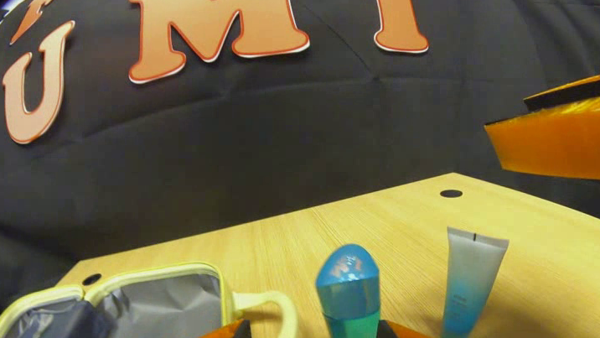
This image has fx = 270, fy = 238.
### How far does the spot at (495, 54) sit from the spot at (359, 152)?
[1] 164 millimeters
[2] 620 millimeters
[3] 319 millimeters
[4] 1205 millimeters
2

### Not the pixel distance, the real one: how far is the spot at (487, 194) from the spot at (456, 110)?
[1] 133 millimeters
[2] 198 millimeters
[3] 295 millimeters
[4] 89 millimeters
3

### How far back from the lens is the spot at (495, 54)?
[1] 430 millimeters
[2] 621 millimeters
[3] 897 millimeters
2

### Tell me how far it is between the spot at (338, 207) and the spot at (137, 302).
[1] 479 millimeters
[2] 130 millimeters
[3] 249 millimeters
[4] 921 millimeters
1

### From where this photo was taken, how far away is the spot at (358, 105)?
[1] 300 millimeters
[2] 599 millimeters
2

